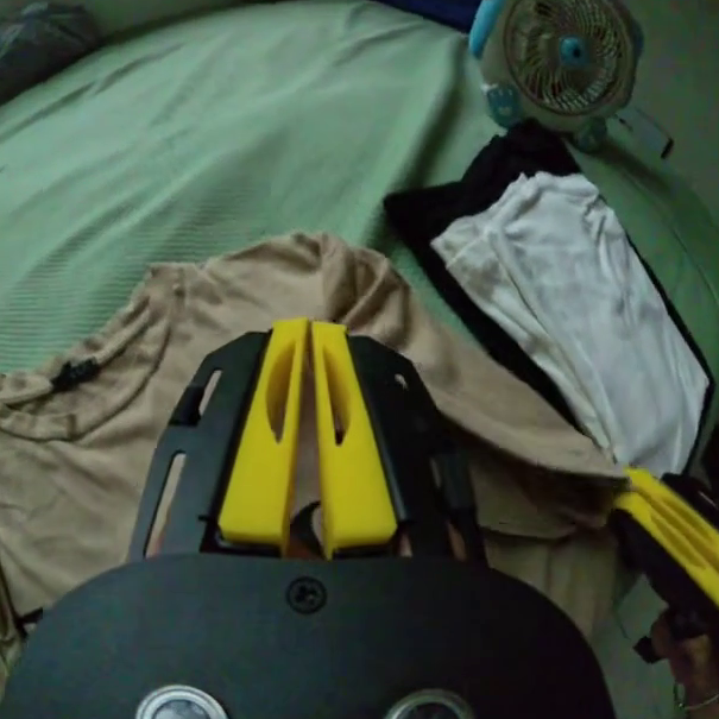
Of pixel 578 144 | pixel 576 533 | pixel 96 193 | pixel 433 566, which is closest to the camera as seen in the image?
pixel 433 566

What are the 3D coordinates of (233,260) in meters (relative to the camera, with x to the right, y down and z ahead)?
(-0.116, -0.092, 0.287)

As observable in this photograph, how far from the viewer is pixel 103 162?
1.067 ft

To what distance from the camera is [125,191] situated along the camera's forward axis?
0.303 meters

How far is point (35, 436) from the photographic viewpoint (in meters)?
0.194

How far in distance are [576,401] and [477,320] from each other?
0.368ft

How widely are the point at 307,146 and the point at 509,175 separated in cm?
25.1

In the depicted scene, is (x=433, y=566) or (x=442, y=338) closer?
(x=433, y=566)

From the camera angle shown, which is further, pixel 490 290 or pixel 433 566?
pixel 490 290

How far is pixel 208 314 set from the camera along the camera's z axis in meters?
0.265

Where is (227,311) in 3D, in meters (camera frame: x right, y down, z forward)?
(-0.112, -0.041, 0.269)

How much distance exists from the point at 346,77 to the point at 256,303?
19.27 inches

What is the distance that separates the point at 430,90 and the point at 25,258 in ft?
2.067

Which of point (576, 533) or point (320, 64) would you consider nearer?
point (576, 533)

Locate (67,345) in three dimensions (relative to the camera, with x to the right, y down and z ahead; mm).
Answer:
(-265, -10, 230)

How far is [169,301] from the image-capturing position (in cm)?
26.3

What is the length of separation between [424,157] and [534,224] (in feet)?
0.484

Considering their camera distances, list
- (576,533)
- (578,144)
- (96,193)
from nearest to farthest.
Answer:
(576,533), (96,193), (578,144)

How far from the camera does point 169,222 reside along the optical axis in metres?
0.291

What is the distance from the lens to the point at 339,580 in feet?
0.167

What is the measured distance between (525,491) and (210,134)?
53.3 centimetres

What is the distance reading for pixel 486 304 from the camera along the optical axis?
27.5cm

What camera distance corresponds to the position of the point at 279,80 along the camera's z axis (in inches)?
17.58
